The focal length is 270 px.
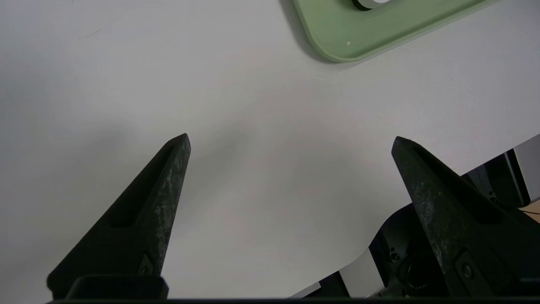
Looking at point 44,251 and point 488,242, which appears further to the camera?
point 44,251

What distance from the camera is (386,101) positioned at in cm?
24.3

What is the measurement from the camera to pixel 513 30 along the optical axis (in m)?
0.261

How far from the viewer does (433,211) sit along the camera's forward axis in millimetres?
93

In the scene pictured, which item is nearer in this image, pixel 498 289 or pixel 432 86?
pixel 498 289

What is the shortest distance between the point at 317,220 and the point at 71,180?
19.7cm

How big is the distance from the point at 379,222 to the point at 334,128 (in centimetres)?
9.9

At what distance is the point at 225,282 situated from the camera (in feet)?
0.752

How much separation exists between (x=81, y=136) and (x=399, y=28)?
0.273m

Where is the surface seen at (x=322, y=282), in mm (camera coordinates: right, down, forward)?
(68, 164, 344)

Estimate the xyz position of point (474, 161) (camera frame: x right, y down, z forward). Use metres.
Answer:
(0.203, 0.008, 0.266)

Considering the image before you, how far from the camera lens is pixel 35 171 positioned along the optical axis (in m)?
0.196

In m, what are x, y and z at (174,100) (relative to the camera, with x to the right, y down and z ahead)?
(-0.074, -0.041, 0.209)

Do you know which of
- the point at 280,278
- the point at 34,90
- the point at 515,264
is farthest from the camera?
the point at 280,278

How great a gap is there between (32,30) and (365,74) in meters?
0.255

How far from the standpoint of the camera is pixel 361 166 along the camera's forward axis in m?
0.244

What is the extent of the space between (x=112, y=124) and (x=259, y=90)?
0.115m

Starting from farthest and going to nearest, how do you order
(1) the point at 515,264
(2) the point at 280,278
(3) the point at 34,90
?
(2) the point at 280,278 → (3) the point at 34,90 → (1) the point at 515,264

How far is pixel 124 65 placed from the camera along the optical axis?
0.201 m

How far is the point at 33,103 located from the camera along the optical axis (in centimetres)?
19.2

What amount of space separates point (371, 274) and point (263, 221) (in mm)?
213

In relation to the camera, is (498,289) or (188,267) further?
(188,267)

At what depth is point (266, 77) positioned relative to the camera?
0.221 m
